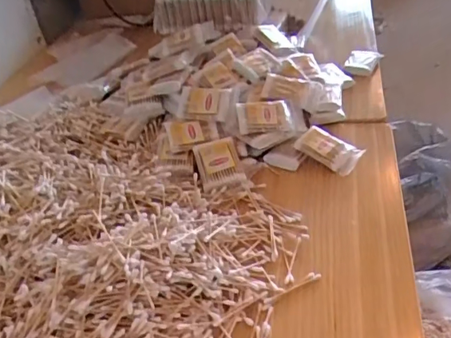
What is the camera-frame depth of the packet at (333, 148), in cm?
71.8
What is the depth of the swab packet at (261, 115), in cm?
73.6
